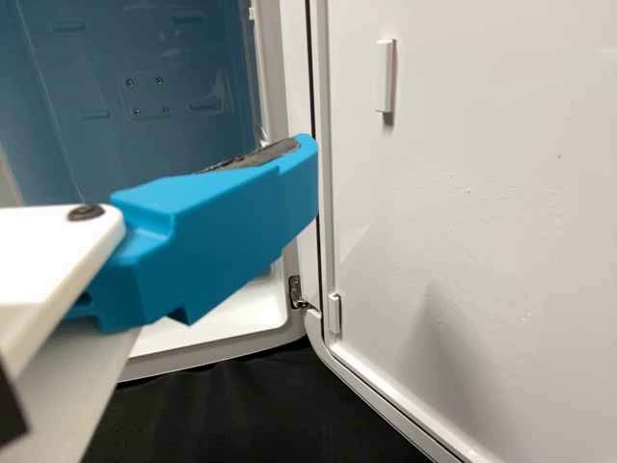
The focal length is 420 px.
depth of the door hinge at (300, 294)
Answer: The distance from the camera to the door hinge at (300, 294) is 359 mm.
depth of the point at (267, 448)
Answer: The distance from the camera to the point at (267, 448) is 308 mm.
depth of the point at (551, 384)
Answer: The distance from the camera to the point at (551, 384) is 197 mm.
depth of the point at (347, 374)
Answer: The distance from the camera to the point at (347, 374) is 335 mm.
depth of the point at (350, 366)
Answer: The distance from the camera to the point at (350, 366) is 326 mm.
